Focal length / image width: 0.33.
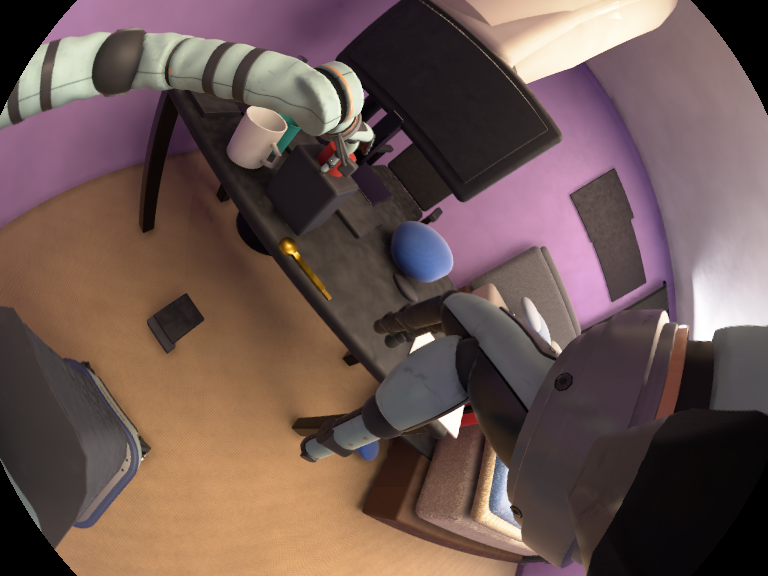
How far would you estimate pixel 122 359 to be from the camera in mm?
556

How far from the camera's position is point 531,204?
2.075m

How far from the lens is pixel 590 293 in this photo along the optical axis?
2.179 meters

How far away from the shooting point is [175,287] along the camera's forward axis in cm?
84.4

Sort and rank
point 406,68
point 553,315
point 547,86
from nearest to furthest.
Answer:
point 406,68, point 547,86, point 553,315

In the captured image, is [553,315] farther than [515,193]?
Yes

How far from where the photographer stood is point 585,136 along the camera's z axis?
1.525 meters

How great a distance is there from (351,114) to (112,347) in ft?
3.640

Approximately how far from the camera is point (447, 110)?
1.898 ft

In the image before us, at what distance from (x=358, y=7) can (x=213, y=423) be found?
7.312ft

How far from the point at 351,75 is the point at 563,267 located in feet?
9.138

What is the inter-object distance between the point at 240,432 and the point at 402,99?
132.6 centimetres

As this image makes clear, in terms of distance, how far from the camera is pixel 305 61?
43.4 cm

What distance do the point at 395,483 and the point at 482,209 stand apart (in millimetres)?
2358

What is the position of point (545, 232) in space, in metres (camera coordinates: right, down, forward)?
(1.612, -0.554, 2.137)

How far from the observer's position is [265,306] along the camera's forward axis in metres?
1.169

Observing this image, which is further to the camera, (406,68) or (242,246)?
(242,246)

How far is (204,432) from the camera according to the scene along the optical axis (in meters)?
0.693

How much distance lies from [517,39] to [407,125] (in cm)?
44.5

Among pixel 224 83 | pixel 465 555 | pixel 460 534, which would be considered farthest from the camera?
pixel 465 555

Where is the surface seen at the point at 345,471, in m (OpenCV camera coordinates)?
(-0.194, 0.924, 1.037)

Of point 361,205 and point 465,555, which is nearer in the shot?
point 361,205

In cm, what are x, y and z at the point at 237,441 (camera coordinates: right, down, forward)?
(-59.1, 61.9, 77.2)
